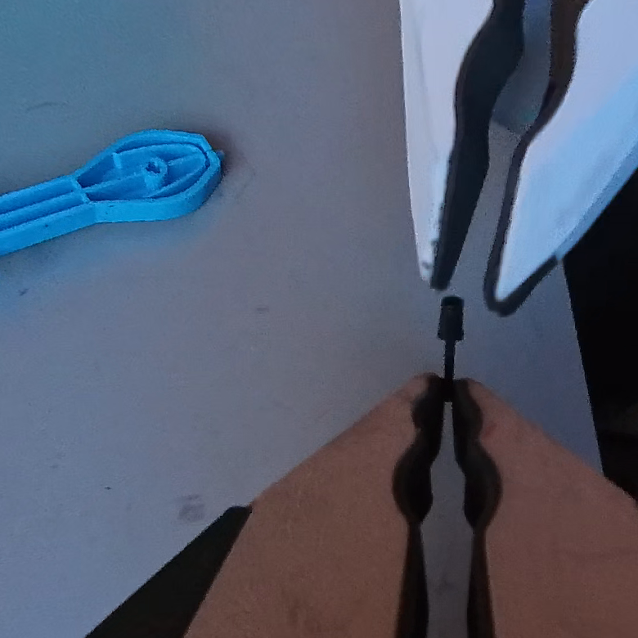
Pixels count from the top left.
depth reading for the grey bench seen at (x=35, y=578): 17.9 cm
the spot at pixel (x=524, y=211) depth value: 12.3 cm
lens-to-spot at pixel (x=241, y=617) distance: 7.6 cm
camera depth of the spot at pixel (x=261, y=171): 23.5 cm
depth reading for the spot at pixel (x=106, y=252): 22.1 cm
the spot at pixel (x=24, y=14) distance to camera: 25.6 cm
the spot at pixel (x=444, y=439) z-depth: 19.3 cm
